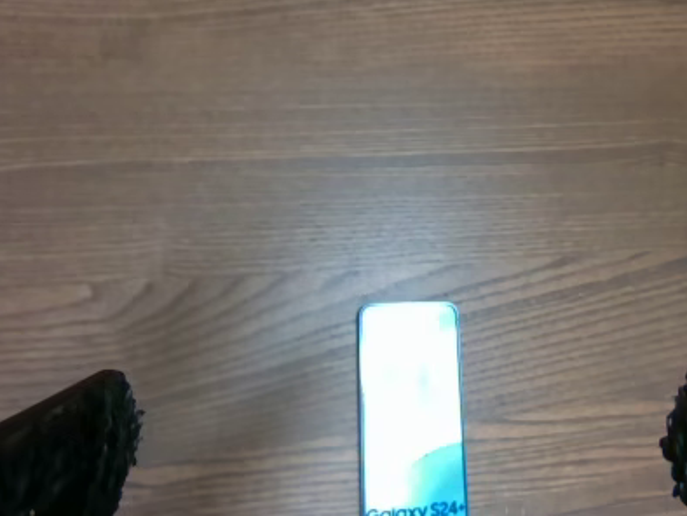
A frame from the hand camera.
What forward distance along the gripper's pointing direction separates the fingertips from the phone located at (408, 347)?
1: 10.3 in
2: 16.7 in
1
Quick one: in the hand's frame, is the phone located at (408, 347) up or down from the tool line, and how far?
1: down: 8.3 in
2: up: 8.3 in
1
